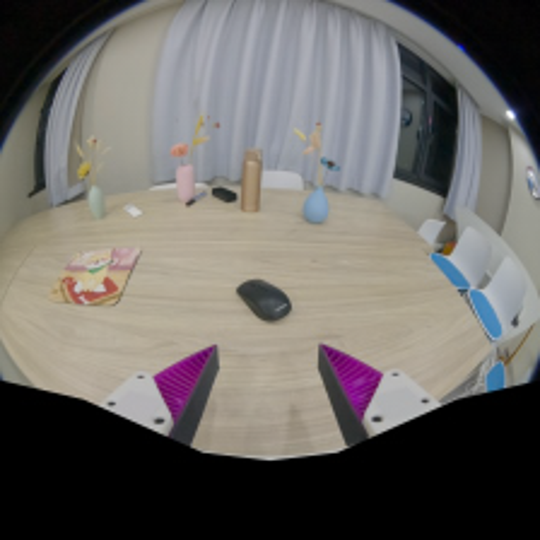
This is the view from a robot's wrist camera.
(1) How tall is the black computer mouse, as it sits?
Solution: ~3.1 cm.
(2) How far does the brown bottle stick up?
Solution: ~20.7 cm.
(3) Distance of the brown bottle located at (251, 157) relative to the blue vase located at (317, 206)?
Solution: ~25.5 cm.
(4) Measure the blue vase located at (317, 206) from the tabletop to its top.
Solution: ~10.9 cm.
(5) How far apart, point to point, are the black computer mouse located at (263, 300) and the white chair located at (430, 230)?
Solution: ~145.1 cm.
